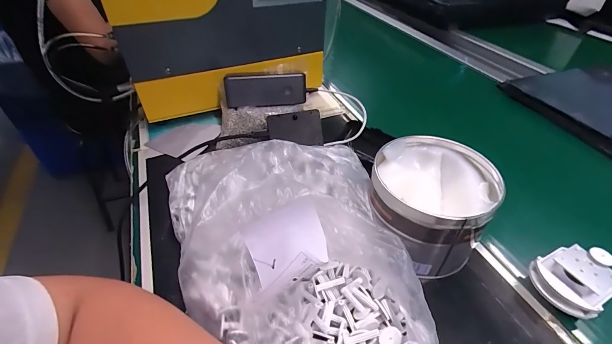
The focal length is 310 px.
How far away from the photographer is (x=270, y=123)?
0.455 meters

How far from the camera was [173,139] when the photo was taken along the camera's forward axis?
529 millimetres

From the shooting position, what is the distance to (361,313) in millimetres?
297

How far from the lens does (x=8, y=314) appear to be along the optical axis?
21.2 centimetres

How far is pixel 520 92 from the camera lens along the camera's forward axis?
655 mm

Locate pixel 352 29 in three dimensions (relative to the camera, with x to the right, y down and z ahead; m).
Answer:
(0.191, -0.590, 1.289)

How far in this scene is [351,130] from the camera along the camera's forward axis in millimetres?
504

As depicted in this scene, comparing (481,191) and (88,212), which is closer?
(481,191)

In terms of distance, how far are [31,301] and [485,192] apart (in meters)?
0.413

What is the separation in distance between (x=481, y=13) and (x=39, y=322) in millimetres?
1268

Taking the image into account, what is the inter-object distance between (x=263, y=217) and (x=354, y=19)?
114.9 centimetres

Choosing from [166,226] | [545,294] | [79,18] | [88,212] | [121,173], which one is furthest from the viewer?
[88,212]

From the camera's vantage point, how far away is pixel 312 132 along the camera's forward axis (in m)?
0.465

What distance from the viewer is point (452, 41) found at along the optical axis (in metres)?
0.988

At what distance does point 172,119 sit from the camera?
556 mm

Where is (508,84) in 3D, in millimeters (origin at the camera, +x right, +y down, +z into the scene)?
(436, -189, 674)

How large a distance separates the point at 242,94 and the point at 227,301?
1.015 feet

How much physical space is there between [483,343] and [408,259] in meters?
0.116

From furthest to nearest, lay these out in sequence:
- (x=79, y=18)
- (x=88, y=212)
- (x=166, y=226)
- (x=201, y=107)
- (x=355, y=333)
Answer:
(x=88, y=212), (x=79, y=18), (x=201, y=107), (x=166, y=226), (x=355, y=333)

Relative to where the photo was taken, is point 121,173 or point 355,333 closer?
point 355,333

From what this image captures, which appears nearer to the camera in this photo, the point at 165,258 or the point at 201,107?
the point at 165,258

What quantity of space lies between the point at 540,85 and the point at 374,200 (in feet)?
1.857

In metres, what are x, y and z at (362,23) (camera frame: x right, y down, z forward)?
(0.228, -0.598, 1.259)
